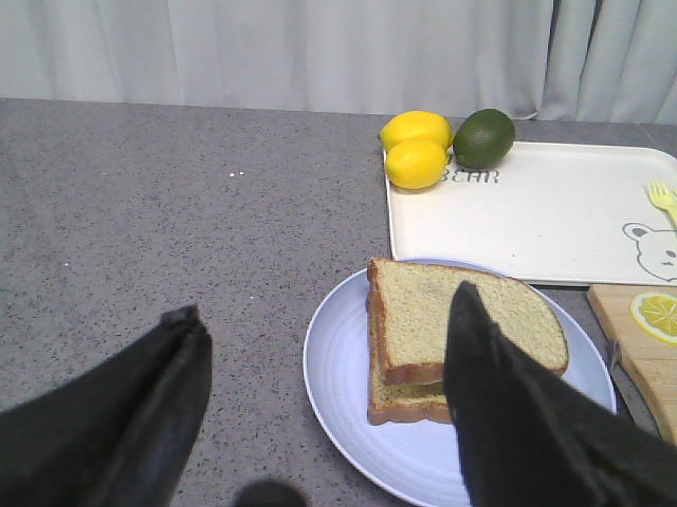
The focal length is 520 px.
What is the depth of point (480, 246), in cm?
53.3
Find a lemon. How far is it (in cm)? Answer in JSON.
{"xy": [417, 161], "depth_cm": 57.9}
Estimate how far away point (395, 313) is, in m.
0.38
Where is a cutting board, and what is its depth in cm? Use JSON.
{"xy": [647, 356], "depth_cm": 41.2}
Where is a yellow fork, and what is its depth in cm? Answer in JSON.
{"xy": [661, 195], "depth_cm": 60.9}
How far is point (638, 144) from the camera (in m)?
0.73
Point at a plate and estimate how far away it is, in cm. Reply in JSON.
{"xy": [409, 459], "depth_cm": 35.4}
